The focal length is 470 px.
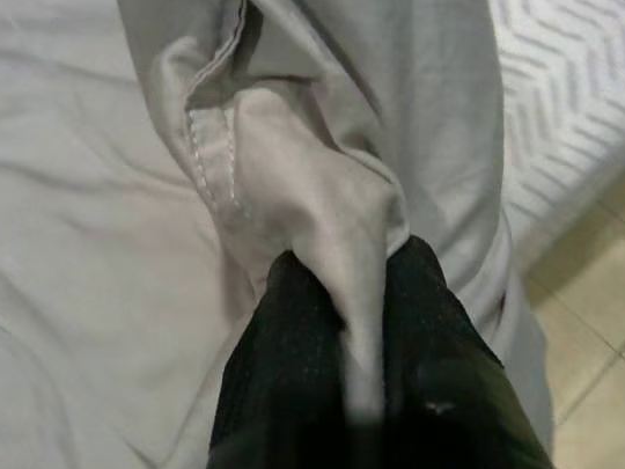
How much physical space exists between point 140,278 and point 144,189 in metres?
0.049

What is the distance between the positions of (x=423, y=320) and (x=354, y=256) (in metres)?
0.013

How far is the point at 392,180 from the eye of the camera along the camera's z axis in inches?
3.20

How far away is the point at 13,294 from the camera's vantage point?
24.7 centimetres

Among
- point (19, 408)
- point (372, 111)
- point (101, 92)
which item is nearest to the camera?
point (372, 111)

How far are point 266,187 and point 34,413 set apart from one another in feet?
0.707

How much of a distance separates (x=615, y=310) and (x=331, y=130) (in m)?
0.794

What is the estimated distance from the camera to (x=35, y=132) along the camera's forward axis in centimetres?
27.1

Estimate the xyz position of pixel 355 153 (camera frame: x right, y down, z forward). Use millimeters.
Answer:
(8, -15, 84)

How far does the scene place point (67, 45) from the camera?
0.281m

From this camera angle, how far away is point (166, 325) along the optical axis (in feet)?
0.763

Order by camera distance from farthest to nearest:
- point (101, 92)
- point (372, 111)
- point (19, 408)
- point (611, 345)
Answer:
1. point (611, 345)
2. point (101, 92)
3. point (19, 408)
4. point (372, 111)

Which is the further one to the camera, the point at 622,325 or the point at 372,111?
the point at 622,325

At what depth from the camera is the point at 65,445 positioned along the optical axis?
0.220 metres

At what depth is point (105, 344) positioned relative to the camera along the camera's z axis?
0.762 ft

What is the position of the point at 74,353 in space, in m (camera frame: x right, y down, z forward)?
(-0.118, 0.059, 0.233)

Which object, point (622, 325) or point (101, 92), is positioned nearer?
point (101, 92)

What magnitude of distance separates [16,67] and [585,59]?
1.116ft

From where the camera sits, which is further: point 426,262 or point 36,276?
point 36,276

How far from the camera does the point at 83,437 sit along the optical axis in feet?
0.722

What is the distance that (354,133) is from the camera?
8.6 centimetres

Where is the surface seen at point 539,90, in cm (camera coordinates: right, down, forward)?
(12.8, -8.1, 25.9)
